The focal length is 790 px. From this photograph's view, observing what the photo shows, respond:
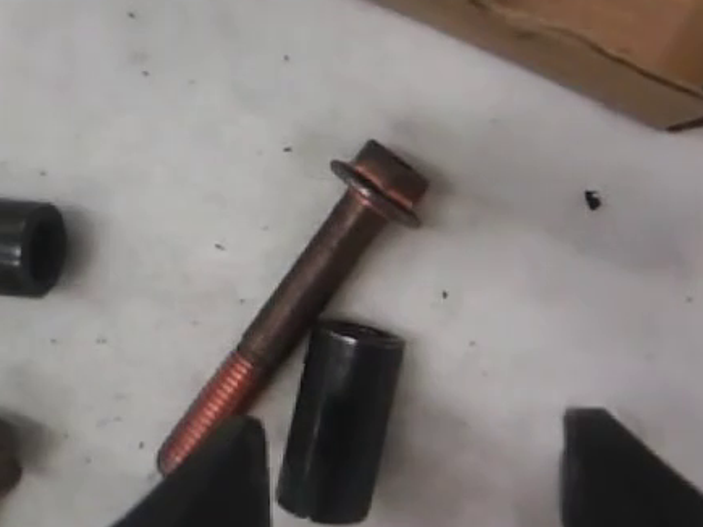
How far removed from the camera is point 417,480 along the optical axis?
0.161 metres

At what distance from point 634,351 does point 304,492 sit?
0.232 ft

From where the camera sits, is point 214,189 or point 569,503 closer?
point 569,503

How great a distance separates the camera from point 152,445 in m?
0.163

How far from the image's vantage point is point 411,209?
149 millimetres

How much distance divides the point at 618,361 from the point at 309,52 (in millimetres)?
88

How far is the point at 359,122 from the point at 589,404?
2.90 inches

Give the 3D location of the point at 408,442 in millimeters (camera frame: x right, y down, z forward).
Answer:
(11, 36, 161)

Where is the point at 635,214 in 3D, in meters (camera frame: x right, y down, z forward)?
(0.058, -0.010, 0.157)

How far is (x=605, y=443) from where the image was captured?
10.2 centimetres

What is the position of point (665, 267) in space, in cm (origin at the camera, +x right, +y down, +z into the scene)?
(6.4, 0.1, 15.7)

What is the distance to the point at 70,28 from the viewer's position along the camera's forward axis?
16.4 cm

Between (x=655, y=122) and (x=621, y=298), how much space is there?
1.40 inches

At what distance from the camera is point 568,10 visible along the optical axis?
0.156m

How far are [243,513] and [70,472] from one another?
73 mm

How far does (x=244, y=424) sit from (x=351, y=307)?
52mm

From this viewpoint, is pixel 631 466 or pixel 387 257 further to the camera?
pixel 387 257

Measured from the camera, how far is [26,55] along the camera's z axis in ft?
0.539

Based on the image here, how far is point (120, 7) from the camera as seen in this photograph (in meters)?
0.163

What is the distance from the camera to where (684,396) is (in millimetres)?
157
